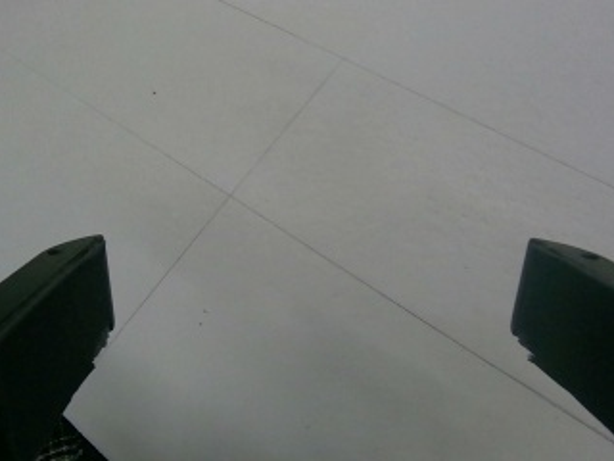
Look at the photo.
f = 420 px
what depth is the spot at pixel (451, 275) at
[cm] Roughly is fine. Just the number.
17
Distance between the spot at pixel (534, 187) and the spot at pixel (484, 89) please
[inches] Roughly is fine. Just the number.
2
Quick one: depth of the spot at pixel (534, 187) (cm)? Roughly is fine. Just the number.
19
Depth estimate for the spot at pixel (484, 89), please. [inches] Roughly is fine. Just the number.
8
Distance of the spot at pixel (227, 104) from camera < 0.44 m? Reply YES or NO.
YES
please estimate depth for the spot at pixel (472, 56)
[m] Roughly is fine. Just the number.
0.21
